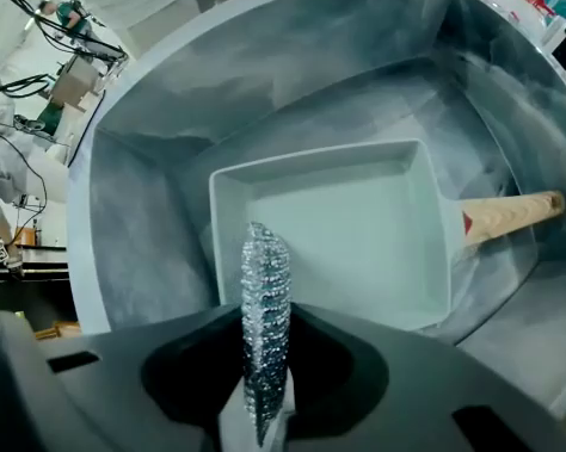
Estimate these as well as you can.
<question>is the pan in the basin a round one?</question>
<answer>no, it's rectangular</answer>
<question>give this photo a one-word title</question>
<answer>cookware</answer>
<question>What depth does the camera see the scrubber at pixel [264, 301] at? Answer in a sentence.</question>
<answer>The z-distance from the camera to the scrubber at pixel [264, 301] is 7.3 cm.</answer>
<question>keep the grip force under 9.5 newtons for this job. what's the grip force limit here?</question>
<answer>9.5 newtons</answer>
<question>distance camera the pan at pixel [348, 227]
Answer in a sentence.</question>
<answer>The camera is separated from the pan at pixel [348, 227] by 17.2 cm.</answer>
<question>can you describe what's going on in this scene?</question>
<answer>a pale green rectangular pan with a wooden handle is sitting in a grey basin. the gripper in the foreground has a shiny, silvery textured thing between its jaws, right over the pan. there's a cluttered room with cables and boxes past the basin's edge.</answer>
